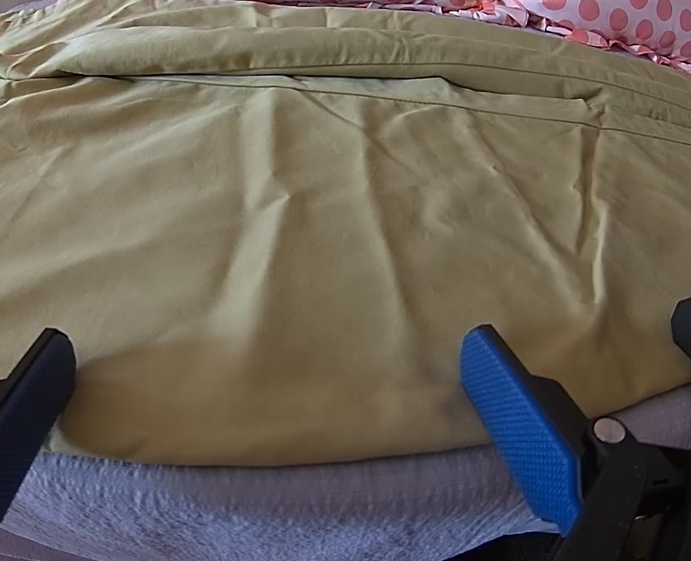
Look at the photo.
Find a grey-lilac sheet. Give the pixel, then the depth in centimeters. Write 'n/a' for anything that's not in the picture. -> x=240, y=523, 9.6 centimeters
